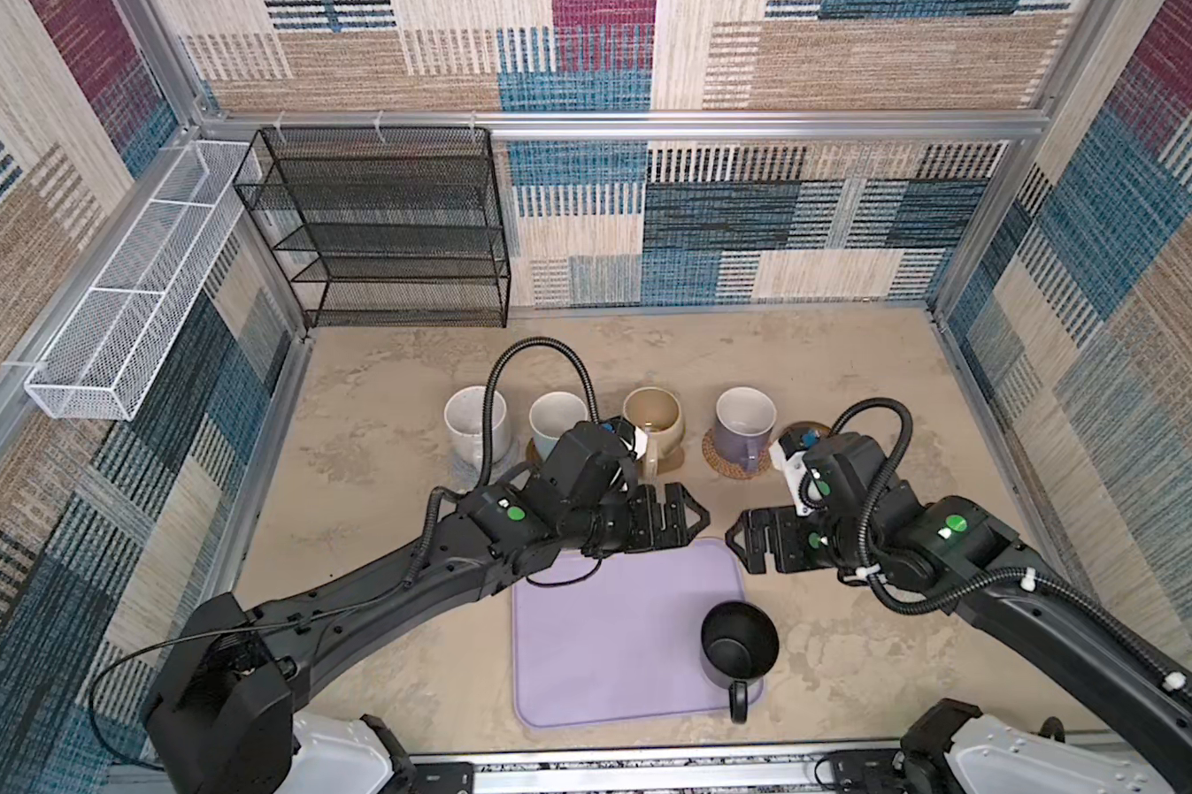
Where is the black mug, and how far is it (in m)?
(740, 641), 0.838 m
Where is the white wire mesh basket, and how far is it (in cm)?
(160, 259), 81.4 cm
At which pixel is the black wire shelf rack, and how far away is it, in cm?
(365, 226), 111.5 cm
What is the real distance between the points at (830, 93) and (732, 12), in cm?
19.4
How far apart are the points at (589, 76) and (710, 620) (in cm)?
72.5
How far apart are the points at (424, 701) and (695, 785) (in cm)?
33.6
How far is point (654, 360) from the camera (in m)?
1.154
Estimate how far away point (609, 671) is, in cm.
82.0
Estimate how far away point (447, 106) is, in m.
0.951
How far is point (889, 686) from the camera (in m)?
0.831
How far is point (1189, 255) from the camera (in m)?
0.742
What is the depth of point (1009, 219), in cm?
107.1
